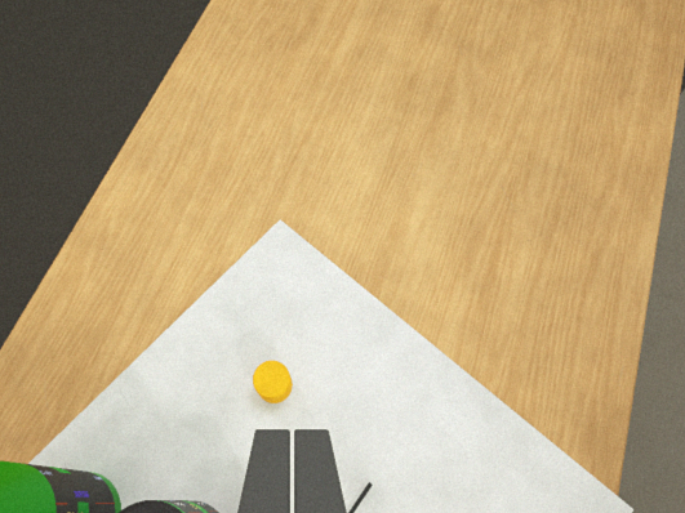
Prompt: Which way is the cylinder seen at (272, 382) from the fingertips, left or right, and how far?
Response: 1.6 centimeters left

Prompt: Which way is the bottle from the gripper, left or right?
A. right
B. left
Response: B

Prompt: What advance is still needed to bring the fingertips level with the cylinder seen at (272, 382)?
A. 16.5 centimeters
B. 8.4 centimeters
C. 63.7 centimeters
D. 32.4 centimeters
Response: D

Prompt: For alignment with the spot at (235, 468), would you move the gripper left or right?
A. right
B. left
Response: B

Prompt: Along the line the hand is pointing, how far ahead of the fingertips does the bottle lie?
A. 60.2 centimeters
B. 9.0 centimeters
C. 32.0 centimeters
D. 17.0 centimeters
Response: D

